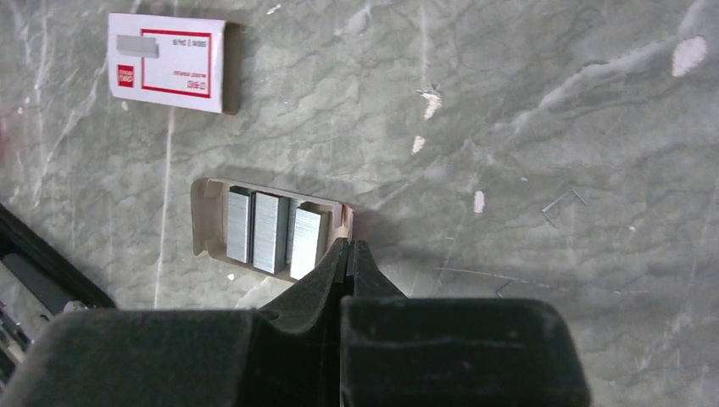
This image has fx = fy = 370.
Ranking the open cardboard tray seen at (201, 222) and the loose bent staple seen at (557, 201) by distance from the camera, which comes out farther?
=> open cardboard tray
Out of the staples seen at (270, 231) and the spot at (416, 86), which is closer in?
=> spot at (416, 86)
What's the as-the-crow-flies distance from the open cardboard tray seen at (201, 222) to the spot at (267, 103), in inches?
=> 2.7
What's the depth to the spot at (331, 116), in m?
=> 0.154
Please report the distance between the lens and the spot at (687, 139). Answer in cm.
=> 11.2
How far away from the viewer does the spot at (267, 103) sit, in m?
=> 0.163
